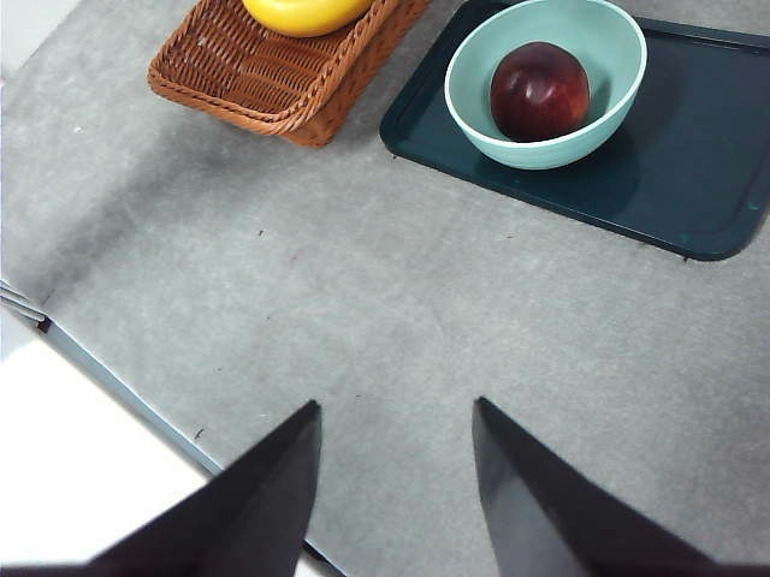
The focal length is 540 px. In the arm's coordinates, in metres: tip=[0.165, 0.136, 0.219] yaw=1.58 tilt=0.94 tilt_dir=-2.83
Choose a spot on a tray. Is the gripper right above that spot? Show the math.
Tray: pixel (704, 158)
Going straight down, the gripper lands at: (532, 518)
Offset right in the image ~ 0.127 m
Offset up in the image ~ 0.201 m
Image right, in the arm's axes = (cos(yaw), sin(yaw)) = (cos(1.58), sin(1.58)) = (-0.009, 1.000)
Image up, in the arm's axes = (-sin(yaw), cos(yaw)) = (-1.000, -0.009)
Move = offset right * image right + offset up * image up = 0.127 * (-0.009, 1.000) + 0.201 * (-1.000, -0.009) = (-0.202, 0.125) m
Goal = tip + move = (0.165, 0.136) + (-0.202, 0.125) = (-0.037, 0.261) m
Distance to move = sqrt((-0.202)**2 + 0.125**2) = 0.238 m
Lined up (within 0.02 m)? 0.238 >= 0.02, so no
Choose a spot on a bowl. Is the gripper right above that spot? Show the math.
Bowl: pixel (478, 49)
Going straight down, the gripper lands at: (532, 518)
Offset right in the image ~ 0.005 m, ignoring height (the point only appears left of the landing spot because of the viewpoint)
Offset up in the image ~ 0.288 m
Image right, in the arm's axes = (cos(yaw), sin(yaw)) = (cos(1.58), sin(1.58)) = (-0.009, 1.000)
Image up, in the arm's axes = (-sin(yaw), cos(yaw)) = (-1.000, -0.009)
Move = offset right * image right + offset up * image up = 0.005 * (-0.009, 1.000) + 0.288 * (-1.000, -0.009) = (-0.288, 0.002) m
Goal = tip + move = (0.165, 0.136) + (-0.288, 0.002) = (-0.123, 0.138) m
Distance to move = sqrt((-0.288)**2 + 0.002**2) = 0.288 m
Lined up (within 0.02 m)? 0.288 >= 0.02, so no
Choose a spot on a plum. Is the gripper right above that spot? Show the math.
Plum: pixel (540, 90)
Going straight down, the gripper lands at: (532, 518)
Offset right in the image ~ 0.040 m
Offset up in the image ~ 0.233 m
Image right, in the arm's axes = (cos(yaw), sin(yaw)) = (cos(1.58), sin(1.58)) = (-0.009, 1.000)
Image up, in the arm's axes = (-sin(yaw), cos(yaw)) = (-1.000, -0.009)
Move = offset right * image right + offset up * image up = 0.040 * (-0.009, 1.000) + 0.233 * (-1.000, -0.009) = (-0.233, 0.038) m
Goal = tip + move = (0.165, 0.136) + (-0.233, 0.038) = (-0.068, 0.174) m
Distance to move = sqrt((-0.233)**2 + 0.038**2) = 0.236 m
Lined up (within 0.02 m)? 0.236 >= 0.02, so no
